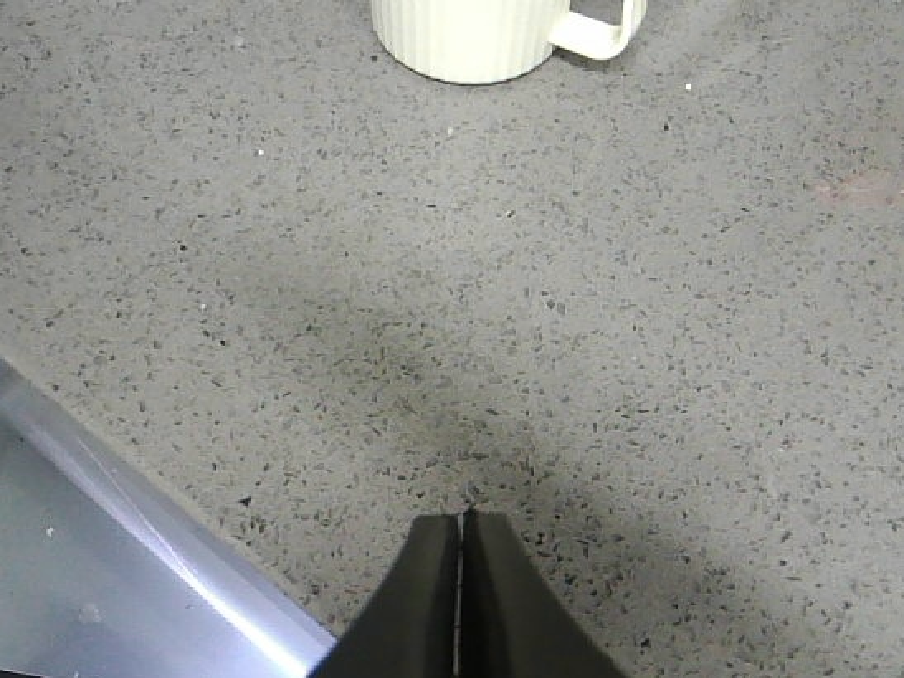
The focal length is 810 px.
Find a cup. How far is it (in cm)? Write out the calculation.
Location: (471, 42)
Edge pixels: (382, 42), (628, 42)
Span in the image = 628 − 382 = 246 px
True span ≈ 9.2 cm
Depth = focal length × true span ÷ span in the image = 810 × 9.2 ÷ 246 = 30.3 cm
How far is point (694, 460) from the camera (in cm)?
23.7
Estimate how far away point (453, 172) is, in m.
0.286
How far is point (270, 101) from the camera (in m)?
0.298
